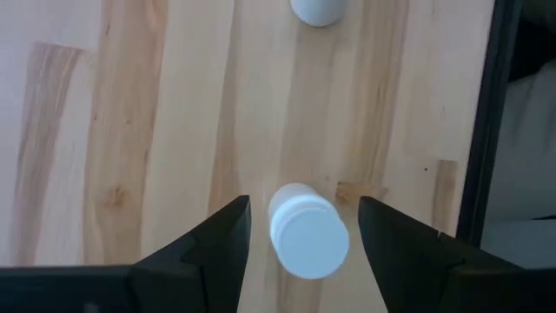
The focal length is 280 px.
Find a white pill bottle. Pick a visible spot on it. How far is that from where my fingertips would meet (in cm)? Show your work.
Where the fingertips would meet: pixel (306, 208), depth ≈ 11.0 cm
White pill bottle: pixel (309, 235), depth ≈ 14.0 cm
Ahead = object depth − fingertip depth = 14.0 − 11.0 = 3.0 cm
Right of the fingertips ≈ 0.4 cm
Down from the fingertips ≈ 1.9 cm
Straight-line distance = √(ahead² + right² + down²) = √(3.0² + 0.4² + 1.9²) = 3.6 cm
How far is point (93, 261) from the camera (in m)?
0.201
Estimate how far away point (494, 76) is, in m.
0.210
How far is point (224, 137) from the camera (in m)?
0.201
